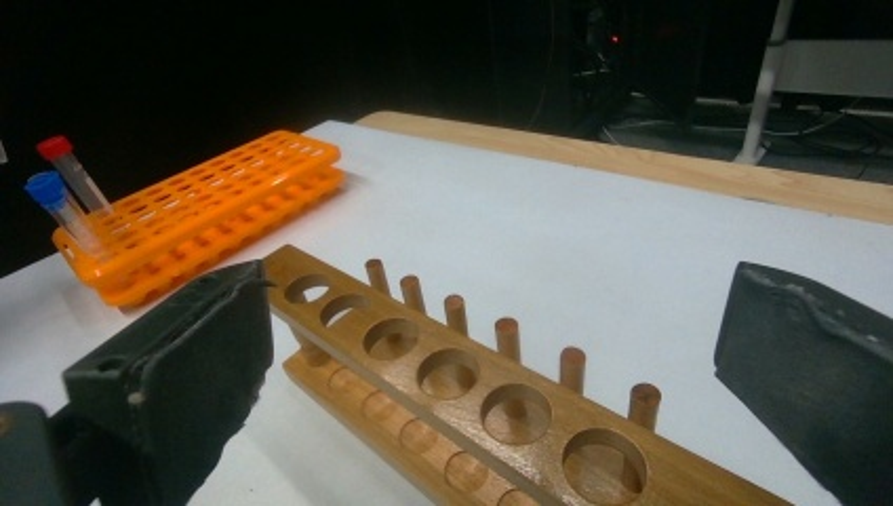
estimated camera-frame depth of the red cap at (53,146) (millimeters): 370
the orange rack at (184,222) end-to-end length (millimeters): 234
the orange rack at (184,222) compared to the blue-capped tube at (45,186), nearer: blue-capped tube
